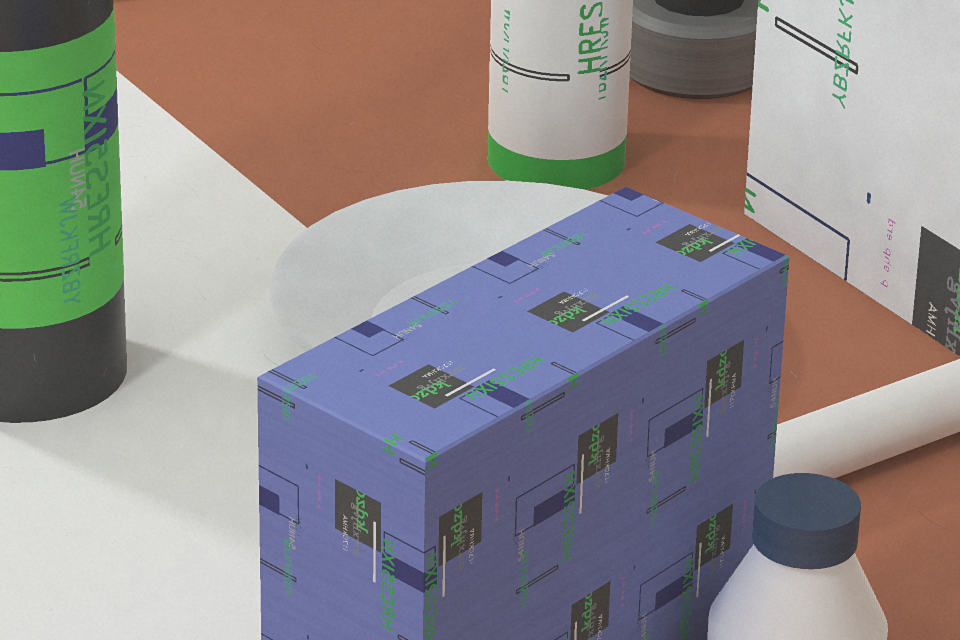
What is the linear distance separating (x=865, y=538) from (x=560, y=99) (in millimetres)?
280

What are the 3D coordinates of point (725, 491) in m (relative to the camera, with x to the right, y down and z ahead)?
(0.072, 0.050, 0.994)

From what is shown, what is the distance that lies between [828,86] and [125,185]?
0.975 ft

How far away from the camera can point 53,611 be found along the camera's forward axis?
3.739 feet

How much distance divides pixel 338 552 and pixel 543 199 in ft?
1.538

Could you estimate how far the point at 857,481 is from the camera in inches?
48.06

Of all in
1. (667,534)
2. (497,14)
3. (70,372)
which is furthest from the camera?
(497,14)

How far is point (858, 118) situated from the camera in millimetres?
1312

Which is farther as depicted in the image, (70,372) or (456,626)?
(70,372)

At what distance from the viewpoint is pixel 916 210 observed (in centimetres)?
129.7

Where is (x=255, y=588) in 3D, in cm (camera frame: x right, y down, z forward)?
(-7.6, 9.1, 115.4)

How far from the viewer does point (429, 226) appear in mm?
1354

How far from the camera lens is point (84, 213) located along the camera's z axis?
1.214 meters

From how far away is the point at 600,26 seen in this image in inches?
54.21

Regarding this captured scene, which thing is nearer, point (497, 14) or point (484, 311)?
point (484, 311)

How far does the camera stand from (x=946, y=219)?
1.282m

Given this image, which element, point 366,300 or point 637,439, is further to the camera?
point 366,300

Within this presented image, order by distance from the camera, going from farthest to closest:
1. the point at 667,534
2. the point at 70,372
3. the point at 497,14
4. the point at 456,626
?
the point at 497,14 > the point at 70,372 > the point at 667,534 > the point at 456,626

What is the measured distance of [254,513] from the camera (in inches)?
47.01

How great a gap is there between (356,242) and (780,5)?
19.1cm

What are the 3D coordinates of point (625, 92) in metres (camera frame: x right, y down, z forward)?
(0.060, -0.094, 1.408)

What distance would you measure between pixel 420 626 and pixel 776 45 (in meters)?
0.501

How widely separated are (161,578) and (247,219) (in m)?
0.260
